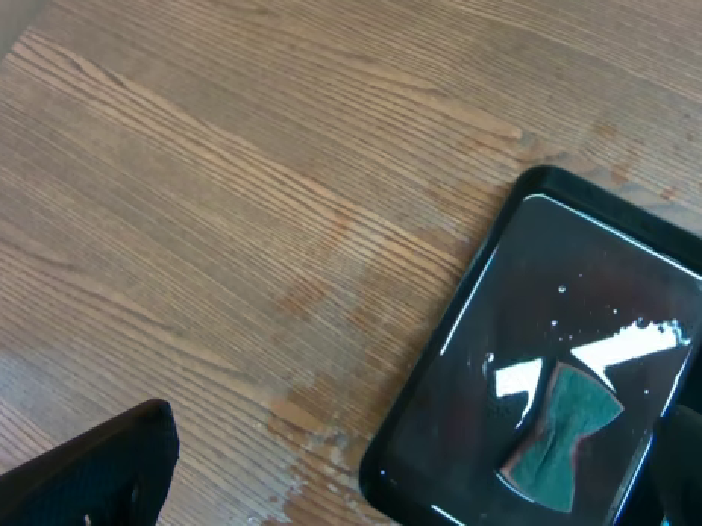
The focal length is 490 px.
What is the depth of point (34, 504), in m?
0.06
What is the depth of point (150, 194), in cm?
42.4
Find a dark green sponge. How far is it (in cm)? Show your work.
Location: (581, 405)
Opposite edges: (531, 497), (595, 380)
Span in pixels = √((595 − 531)² + (497 − 380)²) = 133 px
Physical span ≈ 9.7 cm
Depth = focal length × physical span / span in pixels = 490 × 9.7 / 133 = 35.7 cm
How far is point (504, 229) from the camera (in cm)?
39.2
